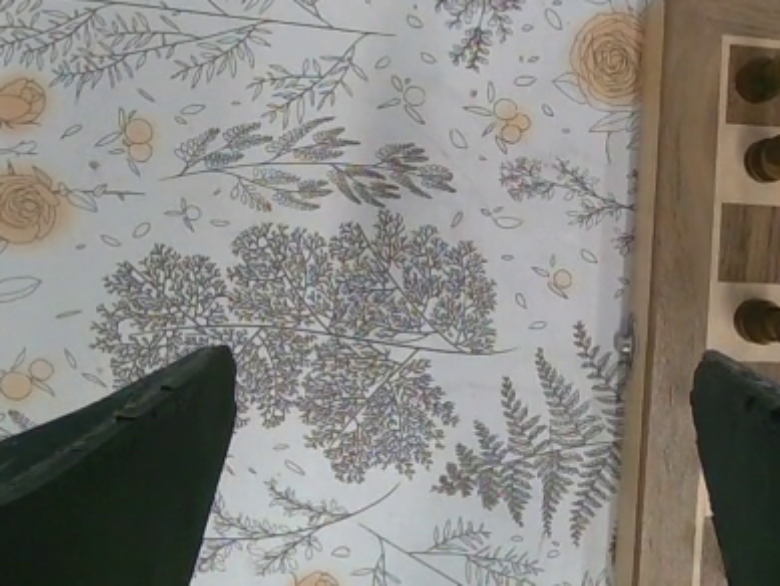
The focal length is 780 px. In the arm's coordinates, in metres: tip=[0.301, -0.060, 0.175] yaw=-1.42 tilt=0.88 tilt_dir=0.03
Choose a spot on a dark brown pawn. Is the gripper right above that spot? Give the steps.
Dark brown pawn: pixel (778, 157)
Going straight down, the gripper lands at: (403, 313)
Error right in the picture ≈ 0.130 m
Error up in the picture ≈ 0.059 m
Picture right, in the arm's axes = (cos(yaw), sin(yaw)) = (cos(-1.42), sin(-1.42)) = (0.150, -0.989)
Picture up, in the arm's axes = (-sin(yaw), cos(yaw)) = (0.989, 0.150)
Move = error right × picture right + error up × picture up = 0.130 × (0.150, -0.989) + 0.059 × (0.989, 0.150) = (0.078, -0.120) m
New position = tip + move = (0.301, -0.060) + (0.078, -0.120) = (0.379, -0.180) m
Length of the move = √(0.078² + (-0.120)²) = 0.143 m
Lined up (within 0.02 m)? 0.143 ≥ 0.02, so no
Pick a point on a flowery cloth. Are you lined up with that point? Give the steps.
Flowery cloth: pixel (253, 65)
Going straight down, the gripper lands at: (403, 313)
Error right in the picture ≈ -0.059 m
Error up in the picture ≈ 0.096 m
Picture right, in the arm's axes = (cos(yaw), sin(yaw)) = (cos(-1.42), sin(-1.42)) = (0.150, -0.989)
Picture up, in the arm's axes = (-sin(yaw), cos(yaw)) = (0.989, 0.150)
Move = error right × picture right + error up × picture up = -0.059 × (0.150, -0.989) + 0.096 × (0.989, 0.150) = (0.086, 0.073) m
New position = tip + move = (0.301, -0.060) + (0.086, 0.073) = (0.387, 0.013) m
Length of the move = √(0.086² + 0.073²) = 0.113 m
Lined up (within 0.02 m)? 0.113 ≥ 0.02, so no
